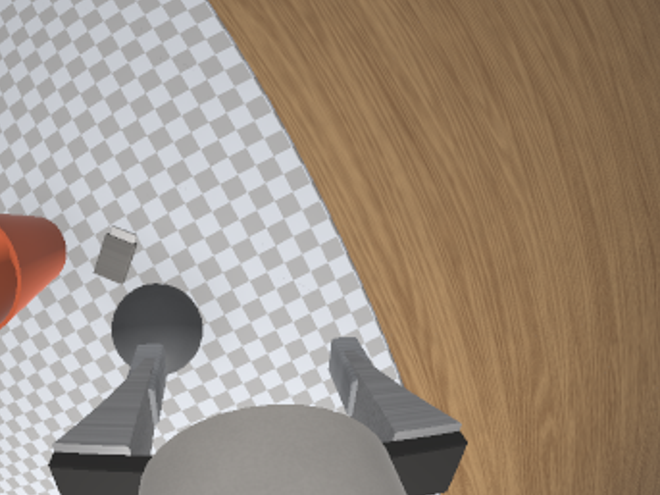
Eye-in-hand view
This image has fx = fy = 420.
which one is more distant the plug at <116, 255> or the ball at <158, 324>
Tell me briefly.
Probably the plug.

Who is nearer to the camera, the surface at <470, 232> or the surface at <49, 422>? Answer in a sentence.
The surface at <49, 422> is nearer.

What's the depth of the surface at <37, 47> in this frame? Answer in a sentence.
The surface at <37, 47> sits about 9.9 inches away.

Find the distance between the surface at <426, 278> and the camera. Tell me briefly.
41.7 inches from the camera.

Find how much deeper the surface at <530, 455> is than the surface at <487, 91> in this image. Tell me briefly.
Just about 8.9 inches.

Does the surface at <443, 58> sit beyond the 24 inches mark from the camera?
Yes.

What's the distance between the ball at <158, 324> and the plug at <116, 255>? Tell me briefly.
Close to 3.1 inches.

